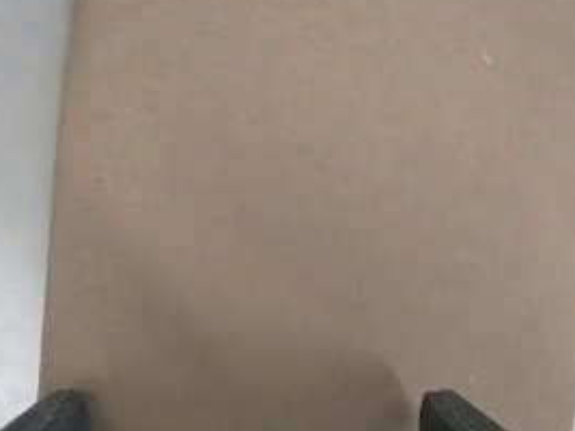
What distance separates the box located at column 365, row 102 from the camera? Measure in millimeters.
The camera is 152 mm from the box located at column 365, row 102.
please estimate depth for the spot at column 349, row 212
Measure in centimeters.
The depth is 15.4 cm.
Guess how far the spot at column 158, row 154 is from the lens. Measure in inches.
5.8 in.
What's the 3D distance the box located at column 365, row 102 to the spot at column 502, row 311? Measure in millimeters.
Just about 43 mm.
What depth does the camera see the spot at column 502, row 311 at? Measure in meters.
About 0.160 m from the camera.
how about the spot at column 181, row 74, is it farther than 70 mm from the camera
Yes.
